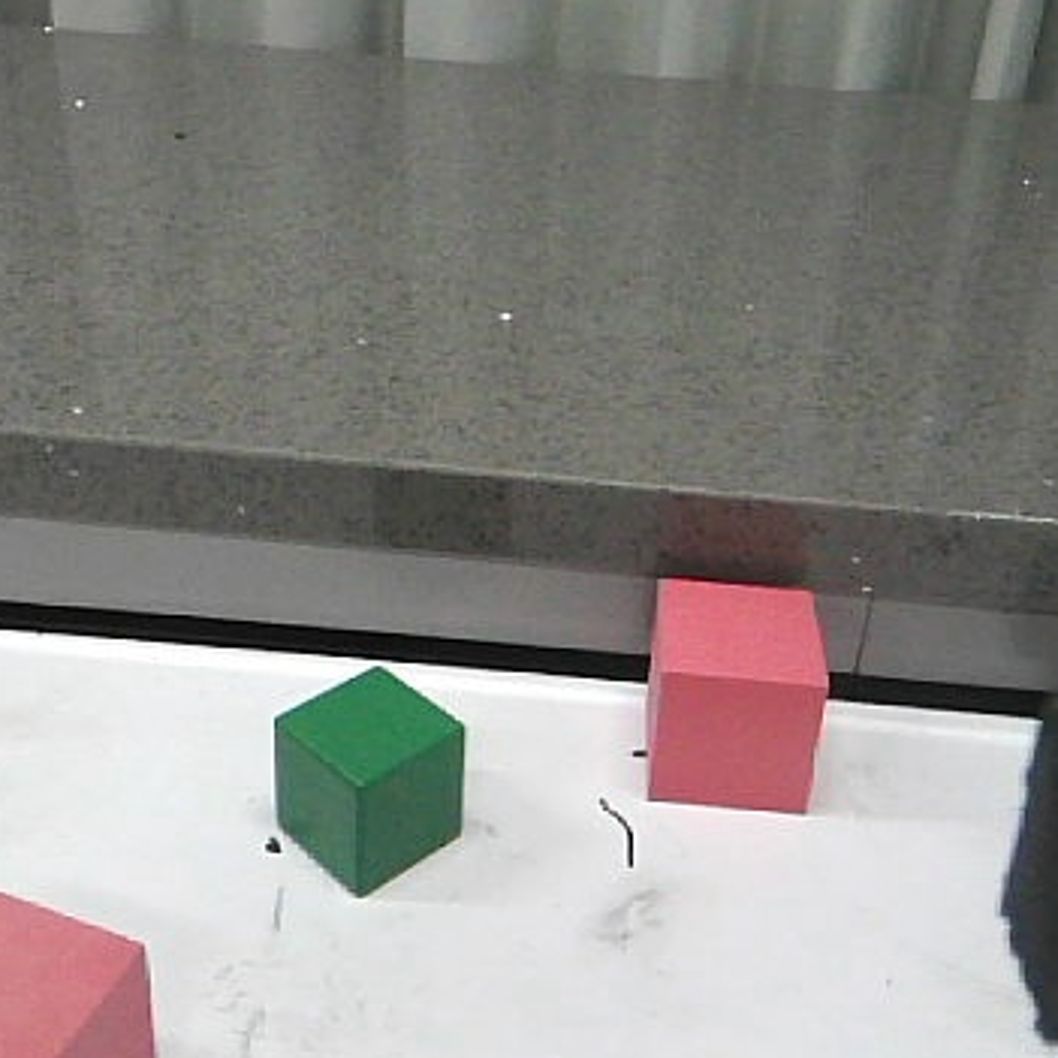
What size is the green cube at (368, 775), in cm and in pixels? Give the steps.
True size ≈ 7.2 cm
Edge pixels: (284, 830), (454, 720)
Apparent size = √((454 − 284)² + (830 − 720)²) = 202 px
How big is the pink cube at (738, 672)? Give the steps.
True size ≈ 8.2 cm
Edge pixels: (726, 806), (747, 587)
Apparent size = √((747 − 726)² + (806 − 587)²) = 220 px
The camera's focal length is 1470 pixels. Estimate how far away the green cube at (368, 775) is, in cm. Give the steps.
Depth = focal length × true size ÷ apparent size = 1470 × 7.2 ÷ 202 = 52.4 cm
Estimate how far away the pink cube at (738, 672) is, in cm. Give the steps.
Depth = focal length × true size ÷ apparent size = 1470 × 8.2 ÷ 220 = 54.8 cm
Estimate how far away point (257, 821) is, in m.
0.531
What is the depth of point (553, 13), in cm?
116.3
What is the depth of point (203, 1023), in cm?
45.4
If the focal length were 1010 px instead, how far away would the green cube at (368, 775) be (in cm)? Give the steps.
Depth = focal length × true size ÷ apparent size = 1010 × 7.2 ÷ 202 = 36.0 cm
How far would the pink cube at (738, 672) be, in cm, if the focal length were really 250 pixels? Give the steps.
Depth = focal length × true size ÷ apparent size = 250 × 8.2 ÷ 220 = 9.3 cm
